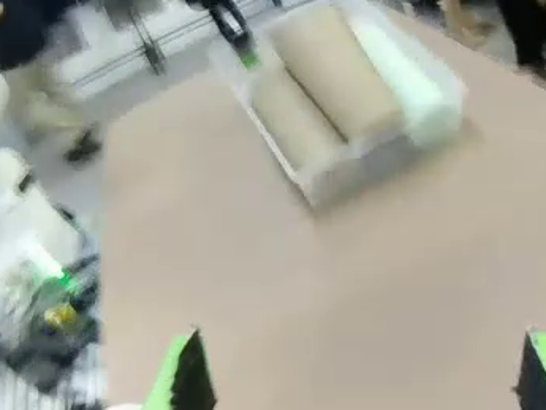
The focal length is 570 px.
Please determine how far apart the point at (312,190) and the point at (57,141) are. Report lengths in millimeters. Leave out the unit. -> 3671
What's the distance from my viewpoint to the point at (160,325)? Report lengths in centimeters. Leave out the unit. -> 59.1
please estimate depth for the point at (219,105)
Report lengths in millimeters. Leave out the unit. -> 962
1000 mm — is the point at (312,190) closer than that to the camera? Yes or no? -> Yes
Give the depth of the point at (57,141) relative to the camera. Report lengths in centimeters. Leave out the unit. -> 389.6
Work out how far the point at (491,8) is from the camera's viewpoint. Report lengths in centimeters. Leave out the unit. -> 283.2
